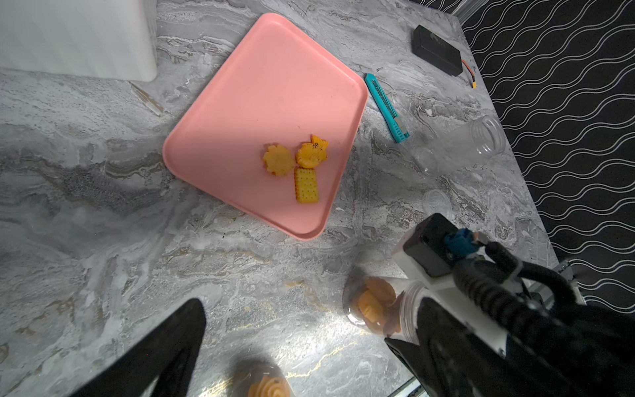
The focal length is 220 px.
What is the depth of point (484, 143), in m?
0.344
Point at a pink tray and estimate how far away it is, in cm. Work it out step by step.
Position in the image: (257, 86)
Opposite edges: (207, 85), (348, 159)
Apparent span = √((348 - 207)² + (159 - 85)²) = 159 px
True span ≈ 22.4 cm
Distance from the camera = focal length · true span / apparent span = 220 · 22.4 / 159 = 31.0 cm
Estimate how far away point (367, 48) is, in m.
0.470
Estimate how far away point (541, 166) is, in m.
0.593
